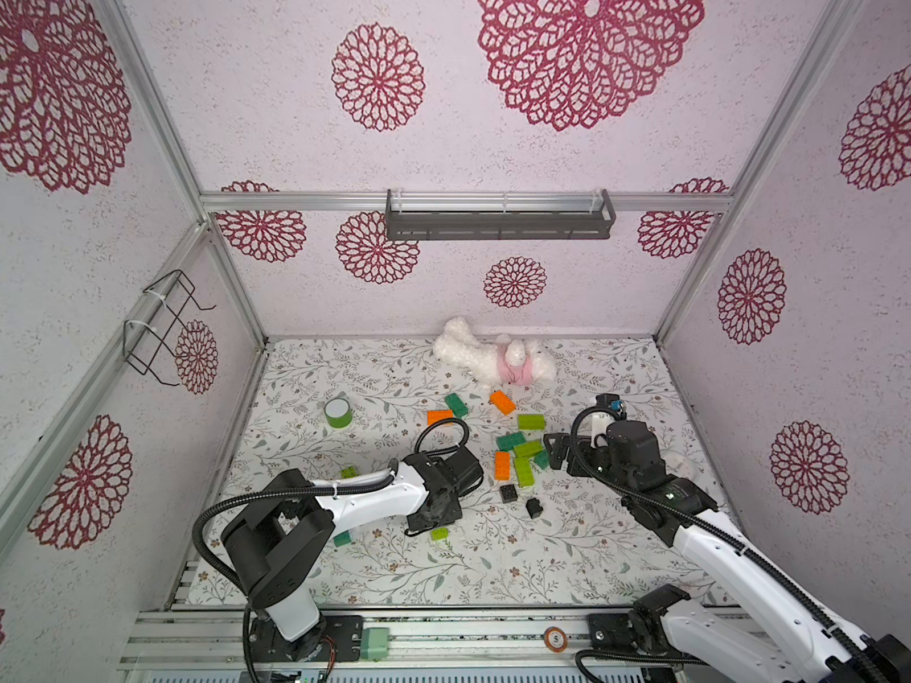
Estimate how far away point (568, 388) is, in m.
1.123
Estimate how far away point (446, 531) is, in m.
0.880
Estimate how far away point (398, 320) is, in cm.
124.2
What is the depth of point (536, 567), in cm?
83.8
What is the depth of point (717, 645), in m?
0.558
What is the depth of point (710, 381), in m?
1.086
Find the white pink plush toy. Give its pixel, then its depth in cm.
(502, 361), 104.7 cm
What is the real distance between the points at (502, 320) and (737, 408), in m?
0.621
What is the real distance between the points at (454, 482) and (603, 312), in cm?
78.7
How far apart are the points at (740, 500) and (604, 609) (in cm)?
44.4
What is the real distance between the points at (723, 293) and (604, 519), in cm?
61.8
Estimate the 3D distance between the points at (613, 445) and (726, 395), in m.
0.602
